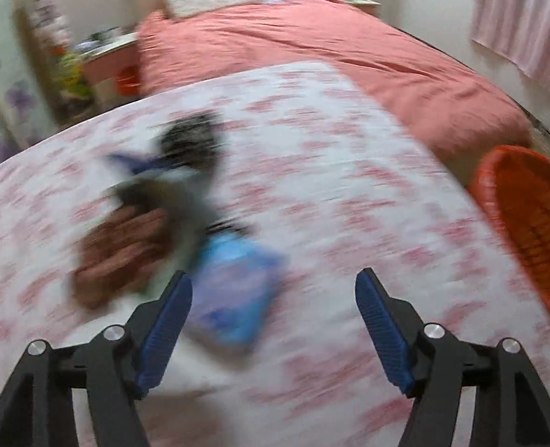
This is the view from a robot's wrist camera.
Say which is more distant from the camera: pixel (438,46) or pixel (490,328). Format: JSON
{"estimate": "pixel (438,46)"}
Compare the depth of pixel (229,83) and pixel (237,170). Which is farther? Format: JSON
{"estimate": "pixel (229,83)"}
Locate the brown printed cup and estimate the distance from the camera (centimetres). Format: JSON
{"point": null, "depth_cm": null}
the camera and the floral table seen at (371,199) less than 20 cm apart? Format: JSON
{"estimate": false}
